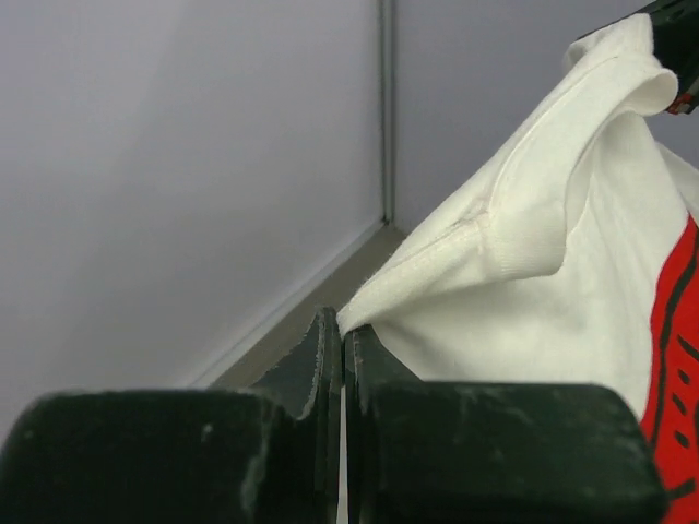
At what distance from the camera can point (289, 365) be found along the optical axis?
0.305ft

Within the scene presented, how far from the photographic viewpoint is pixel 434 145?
89.2cm

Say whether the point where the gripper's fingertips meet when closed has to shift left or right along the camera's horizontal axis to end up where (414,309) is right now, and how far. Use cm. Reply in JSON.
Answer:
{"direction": "right", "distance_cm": 2.4}

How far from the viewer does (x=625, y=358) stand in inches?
7.65

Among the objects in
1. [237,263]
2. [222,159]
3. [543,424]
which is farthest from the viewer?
[237,263]

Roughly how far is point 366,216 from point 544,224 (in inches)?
35.41

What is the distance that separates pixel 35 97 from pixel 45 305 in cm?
24.1

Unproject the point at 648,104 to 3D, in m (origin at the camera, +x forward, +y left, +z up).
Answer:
(0.248, -0.174, 0.094)

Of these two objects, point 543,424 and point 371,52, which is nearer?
point 543,424

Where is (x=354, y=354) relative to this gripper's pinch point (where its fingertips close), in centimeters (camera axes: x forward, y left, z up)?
(-5.1, -0.4, -0.2)

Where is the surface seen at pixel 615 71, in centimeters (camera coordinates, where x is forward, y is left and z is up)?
(23.2, -14.5, 10.6)

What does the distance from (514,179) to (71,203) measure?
0.519 metres

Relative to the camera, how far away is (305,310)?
87.4cm

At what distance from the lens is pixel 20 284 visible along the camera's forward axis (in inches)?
19.15

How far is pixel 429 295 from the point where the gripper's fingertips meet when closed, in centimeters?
3.3

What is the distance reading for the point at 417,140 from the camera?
910 mm

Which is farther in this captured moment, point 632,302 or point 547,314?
point 632,302

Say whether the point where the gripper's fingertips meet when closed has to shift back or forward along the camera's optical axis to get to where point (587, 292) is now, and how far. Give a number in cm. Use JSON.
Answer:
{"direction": "forward", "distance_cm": 4.6}

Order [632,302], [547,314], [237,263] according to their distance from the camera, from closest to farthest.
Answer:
[547,314], [632,302], [237,263]

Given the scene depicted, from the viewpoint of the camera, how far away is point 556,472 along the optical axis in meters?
0.030

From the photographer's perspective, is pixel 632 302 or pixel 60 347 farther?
pixel 60 347

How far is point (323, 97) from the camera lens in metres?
0.763

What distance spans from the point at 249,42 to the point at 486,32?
384mm

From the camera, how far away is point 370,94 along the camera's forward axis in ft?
2.844

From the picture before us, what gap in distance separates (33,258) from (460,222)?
0.531 metres

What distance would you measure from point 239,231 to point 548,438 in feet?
2.394

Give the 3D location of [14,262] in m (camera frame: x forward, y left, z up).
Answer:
(0.474, 0.375, 0.002)
